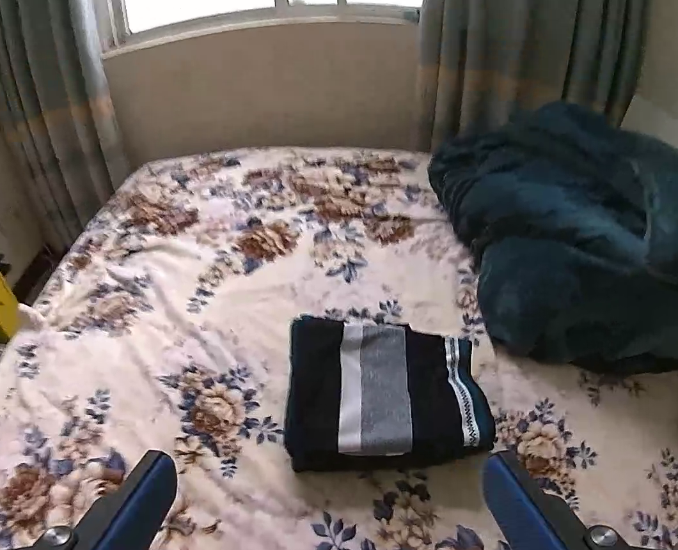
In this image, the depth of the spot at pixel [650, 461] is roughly 50.6 cm.
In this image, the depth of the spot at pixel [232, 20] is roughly 136.0 cm.
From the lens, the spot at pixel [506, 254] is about 74.4 cm away.
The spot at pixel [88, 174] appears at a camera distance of 150.0 cm.
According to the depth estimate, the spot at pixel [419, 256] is 91.3 cm from the camera.
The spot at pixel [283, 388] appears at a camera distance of 63.9 cm.
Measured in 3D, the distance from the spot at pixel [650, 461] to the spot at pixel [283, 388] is 72.4 cm.
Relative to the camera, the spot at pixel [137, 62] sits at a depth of 131.6 cm.
